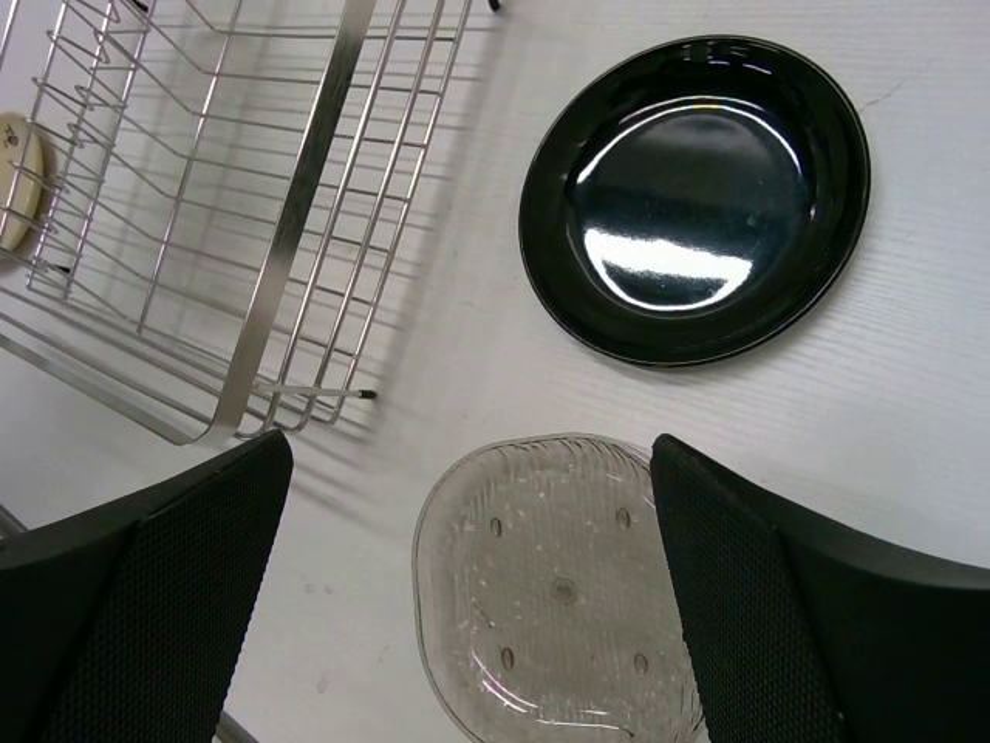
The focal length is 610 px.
Q1. Which one, the black plate seen at column 696, row 194 or the dish rack seen at column 235, row 143, is closer to the gripper's fingertips?
A1. black plate

Q2. The pale translucent plate seen at column 548, row 623 stays where it is. Does the dish rack seen at column 235, row 143 need to be moved left or right to reach it?
A2. right

Q3. Tell me whether the dish rack seen at column 235, row 143 needs to go down or up in the image to reach the pale translucent plate seen at column 548, row 623.
A3. down

Q4. Assess: does a 2.7 cm forward motion of the gripper take the fingertips past the pale translucent plate seen at column 548, row 623?
A4. yes

